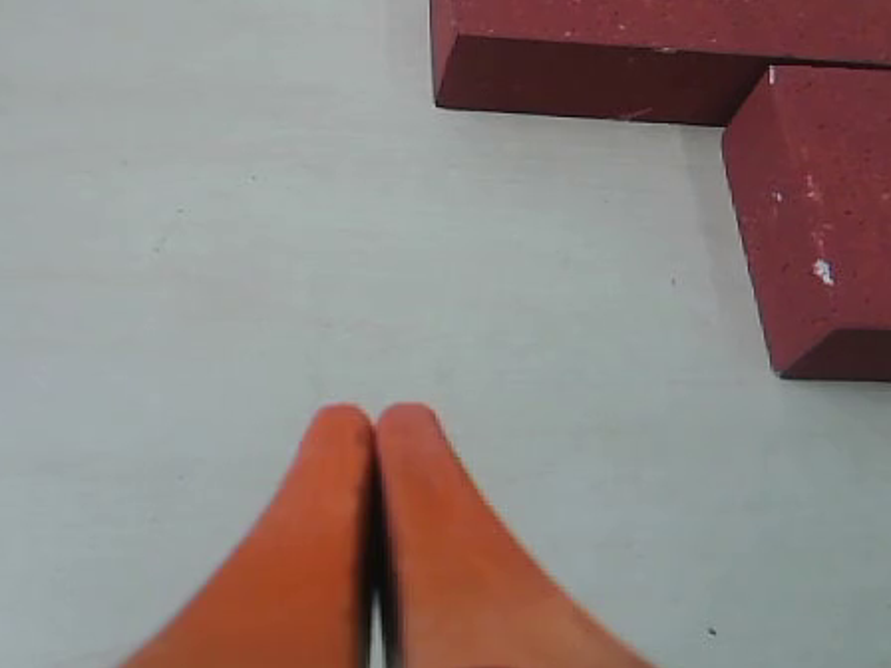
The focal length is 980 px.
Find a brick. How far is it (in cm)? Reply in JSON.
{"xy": [864, 171], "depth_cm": 37.9}
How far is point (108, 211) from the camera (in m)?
0.388
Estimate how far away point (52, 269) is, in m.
0.372
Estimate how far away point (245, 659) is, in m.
0.067
